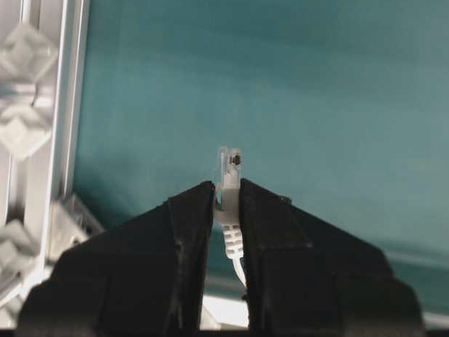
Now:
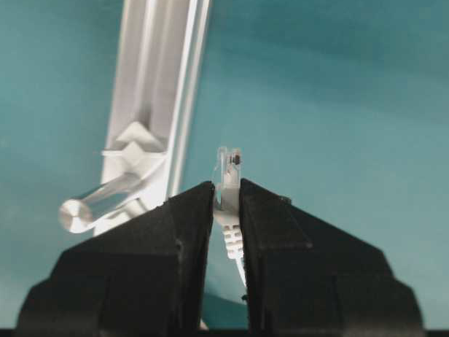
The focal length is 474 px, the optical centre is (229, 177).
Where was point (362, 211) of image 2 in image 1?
[259, 112]
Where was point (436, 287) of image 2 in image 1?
[332, 179]
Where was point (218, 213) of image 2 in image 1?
moved
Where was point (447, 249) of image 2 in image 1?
[339, 141]
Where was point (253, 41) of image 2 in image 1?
out of view
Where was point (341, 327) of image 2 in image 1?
on the gripper
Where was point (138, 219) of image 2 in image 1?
on the gripper
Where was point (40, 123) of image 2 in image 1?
out of view
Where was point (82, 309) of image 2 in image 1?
on the gripper
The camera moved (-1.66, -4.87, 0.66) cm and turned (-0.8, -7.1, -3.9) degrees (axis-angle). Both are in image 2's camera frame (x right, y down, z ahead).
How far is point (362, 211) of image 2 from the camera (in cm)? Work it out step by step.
Match in image 1: (259, 112)
Lens distortion: small
With the camera's turn undone = (259, 112) rotated by (0.8, 7.1, 3.9) degrees = (324, 108)
Parallax in y = 108 - 211 = -103 px
Pixels from centre = 108 - 177 = -69 px
Depth = (focal length * move down - pixels from centre * move ahead) / parallax = (474 * (-4.87) - (-69) * 0.66) / (-103) = (-2308.38 - (-45.54)) / (-103) = -2262.84 / (-103) = 22.0 cm
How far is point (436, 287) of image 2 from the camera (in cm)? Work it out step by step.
Match in image 1: (332, 179)
Lens distortion: small
With the camera's turn undone = (332, 179) rotated by (0.8, 7.1, 3.9) degrees = (395, 182)
Parallax in y = 182 - 287 = -105 px
Pixels from centre = 182 - 177 = 5 px
Depth = (focal length * move down - pixels from centre * move ahead) / parallax = (474 * (-4.87) - 5 * 0.66) / (-105) = (-2308.38 - 3.3) / (-105) = -2311.68 / (-105) = 22.0 cm
